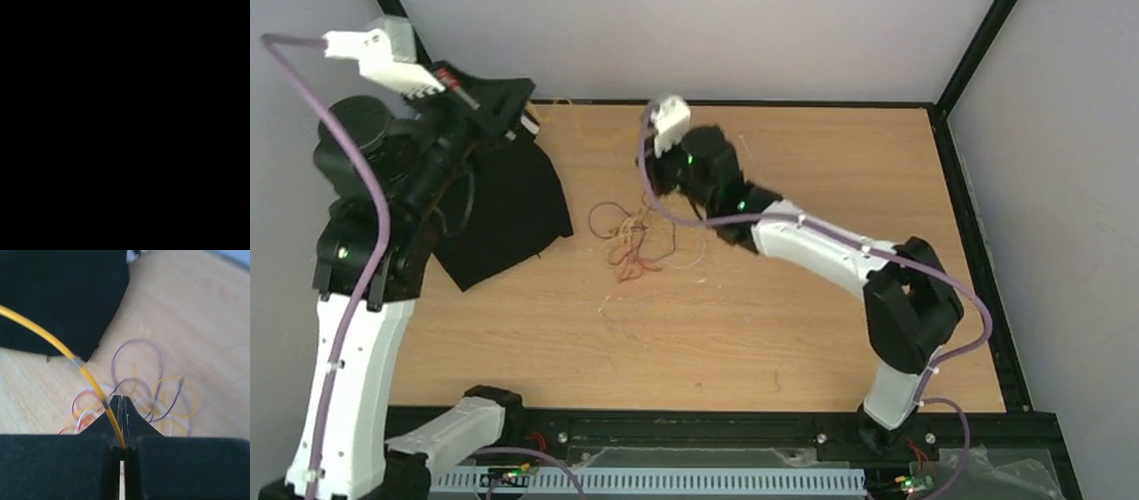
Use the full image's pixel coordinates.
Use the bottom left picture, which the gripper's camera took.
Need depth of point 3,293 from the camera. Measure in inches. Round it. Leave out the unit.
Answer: 13
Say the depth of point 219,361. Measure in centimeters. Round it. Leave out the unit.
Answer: 33
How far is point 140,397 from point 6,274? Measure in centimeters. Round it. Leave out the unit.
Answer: 30
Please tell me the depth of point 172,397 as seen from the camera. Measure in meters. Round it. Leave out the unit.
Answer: 0.31
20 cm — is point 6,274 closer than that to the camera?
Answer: no
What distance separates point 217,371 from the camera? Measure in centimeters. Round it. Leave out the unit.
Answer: 32
